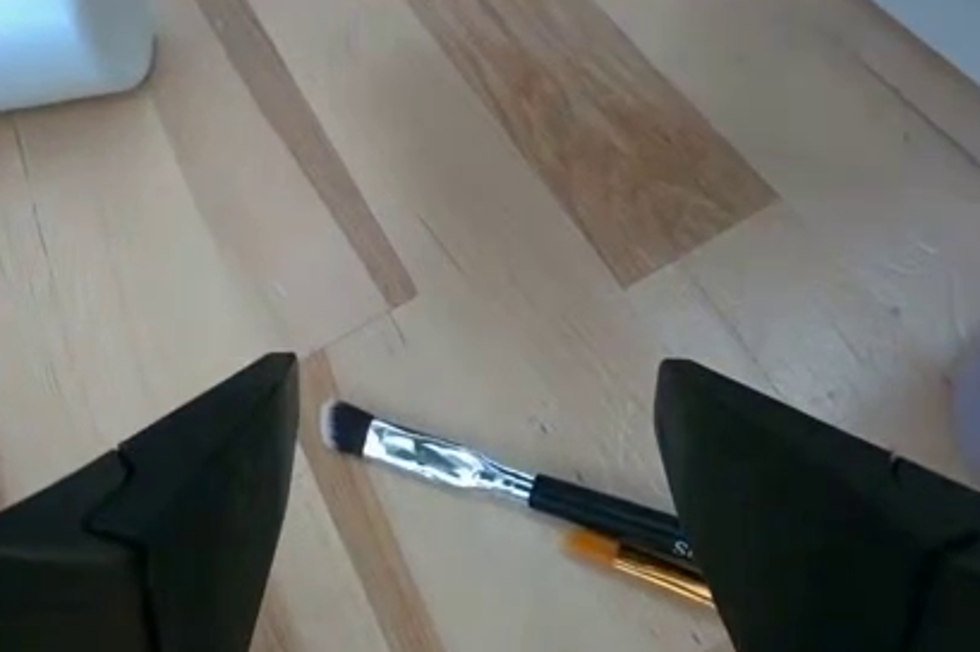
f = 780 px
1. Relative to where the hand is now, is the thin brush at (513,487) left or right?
Right
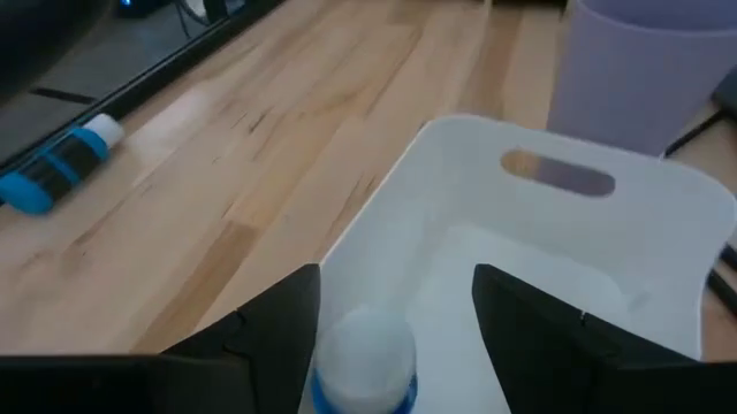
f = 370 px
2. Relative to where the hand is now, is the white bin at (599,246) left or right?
Right
